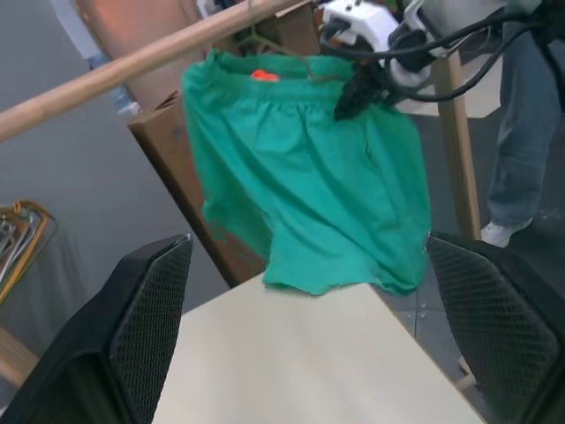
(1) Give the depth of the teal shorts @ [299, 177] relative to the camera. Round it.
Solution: The z-distance from the camera to the teal shorts @ [299, 177] is 49 centimeters.
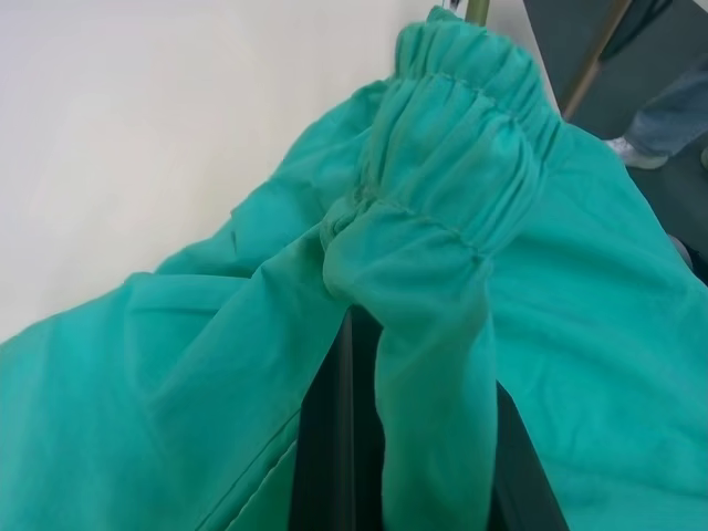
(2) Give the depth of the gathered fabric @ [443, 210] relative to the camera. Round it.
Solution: The z-distance from the camera to the gathered fabric @ [443, 210] is 7 centimeters.
